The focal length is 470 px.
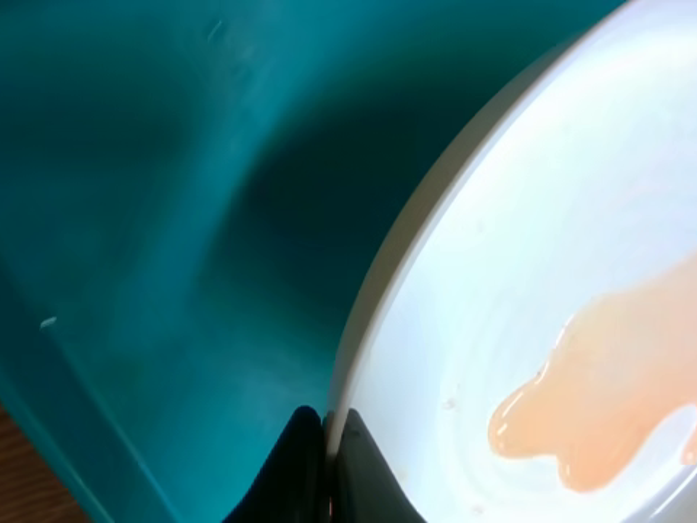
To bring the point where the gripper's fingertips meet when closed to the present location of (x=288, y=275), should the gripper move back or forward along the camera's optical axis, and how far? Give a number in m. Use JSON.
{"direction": "forward", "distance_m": 0.056}

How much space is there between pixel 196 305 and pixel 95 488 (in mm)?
66

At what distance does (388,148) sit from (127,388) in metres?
0.111

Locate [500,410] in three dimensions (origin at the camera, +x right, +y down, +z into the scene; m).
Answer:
(0.037, 0.036, 0.117)

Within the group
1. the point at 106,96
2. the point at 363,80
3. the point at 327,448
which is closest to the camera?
the point at 327,448

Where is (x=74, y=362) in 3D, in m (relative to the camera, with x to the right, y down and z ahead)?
(-0.081, 0.030, 0.134)

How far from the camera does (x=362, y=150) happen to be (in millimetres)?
147

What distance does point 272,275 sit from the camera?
14.9 centimetres

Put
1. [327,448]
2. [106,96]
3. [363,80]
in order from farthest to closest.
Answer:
[363,80]
[106,96]
[327,448]

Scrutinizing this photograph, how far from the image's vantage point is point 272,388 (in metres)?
0.162

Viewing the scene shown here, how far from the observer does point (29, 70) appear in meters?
0.109

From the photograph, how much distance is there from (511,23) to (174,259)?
0.418ft

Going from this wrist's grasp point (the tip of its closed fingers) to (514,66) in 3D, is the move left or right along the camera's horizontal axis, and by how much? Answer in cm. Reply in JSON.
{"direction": "right", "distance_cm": 6.0}

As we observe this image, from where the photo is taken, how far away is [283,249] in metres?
0.147

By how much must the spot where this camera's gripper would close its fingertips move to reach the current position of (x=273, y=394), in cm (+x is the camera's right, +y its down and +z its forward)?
(-2.1, 1.2, 6.8)

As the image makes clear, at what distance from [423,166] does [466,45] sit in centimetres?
3.9

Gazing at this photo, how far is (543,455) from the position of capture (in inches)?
5.08

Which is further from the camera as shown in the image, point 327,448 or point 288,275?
point 288,275

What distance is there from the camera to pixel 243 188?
0.449ft

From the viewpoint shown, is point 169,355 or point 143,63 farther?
point 169,355

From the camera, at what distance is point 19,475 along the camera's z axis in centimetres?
14.3

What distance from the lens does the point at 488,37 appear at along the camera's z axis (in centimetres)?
14.9

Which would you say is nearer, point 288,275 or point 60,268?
point 60,268

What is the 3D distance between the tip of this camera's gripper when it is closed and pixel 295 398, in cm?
7.4

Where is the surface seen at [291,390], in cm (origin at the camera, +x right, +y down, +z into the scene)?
(-2.0, 4.5, 16.5)

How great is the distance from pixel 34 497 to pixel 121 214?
0.330ft

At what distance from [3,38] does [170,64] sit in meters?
0.037
